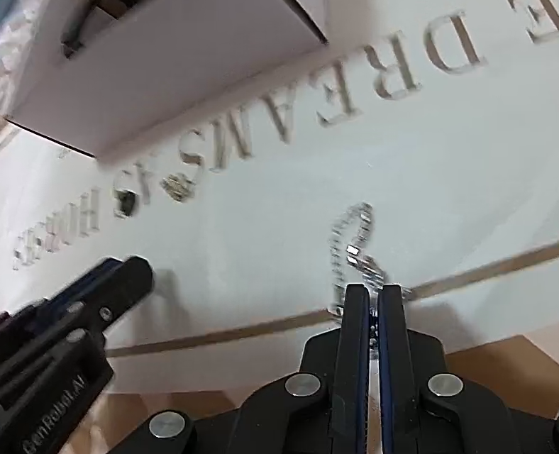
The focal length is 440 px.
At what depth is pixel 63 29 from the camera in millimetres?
251

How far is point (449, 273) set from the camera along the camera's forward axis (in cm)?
13.4

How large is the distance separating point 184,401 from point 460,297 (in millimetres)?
131

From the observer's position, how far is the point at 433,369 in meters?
0.087

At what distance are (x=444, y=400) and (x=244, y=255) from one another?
0.120m

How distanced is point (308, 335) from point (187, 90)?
131mm

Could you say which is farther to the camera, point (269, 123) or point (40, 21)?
point (40, 21)

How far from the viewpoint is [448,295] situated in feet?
0.435

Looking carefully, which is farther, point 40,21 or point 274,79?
point 40,21

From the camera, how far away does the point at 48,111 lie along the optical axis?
0.695 feet

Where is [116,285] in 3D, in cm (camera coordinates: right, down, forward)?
(-7.0, 2.6, 17.8)

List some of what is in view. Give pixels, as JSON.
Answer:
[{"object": "silver chain bracelet", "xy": [355, 240]}]

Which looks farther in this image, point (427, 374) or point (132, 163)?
point (132, 163)

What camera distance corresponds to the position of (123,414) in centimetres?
21.2

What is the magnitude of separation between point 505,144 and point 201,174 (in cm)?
13.7

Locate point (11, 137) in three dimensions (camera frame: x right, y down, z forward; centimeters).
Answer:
(-28.9, -8.3, 39.4)

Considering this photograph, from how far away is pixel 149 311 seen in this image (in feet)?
0.691

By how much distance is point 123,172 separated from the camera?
0.247 metres
